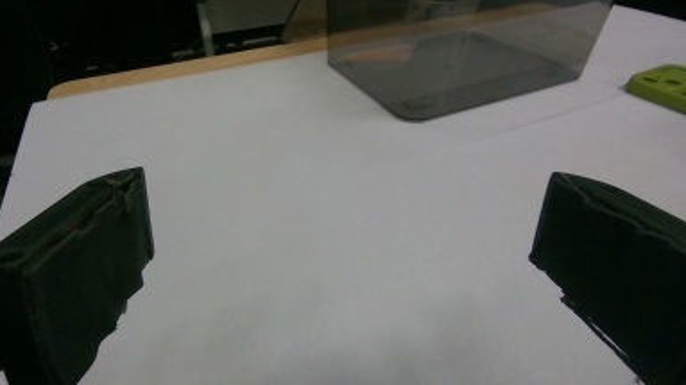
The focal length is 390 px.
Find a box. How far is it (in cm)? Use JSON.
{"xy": [463, 31], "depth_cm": 29.0}
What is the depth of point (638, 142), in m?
0.299
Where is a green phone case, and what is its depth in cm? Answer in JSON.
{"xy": [658, 85], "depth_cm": 35.1}
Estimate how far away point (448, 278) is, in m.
0.203
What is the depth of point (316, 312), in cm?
18.9
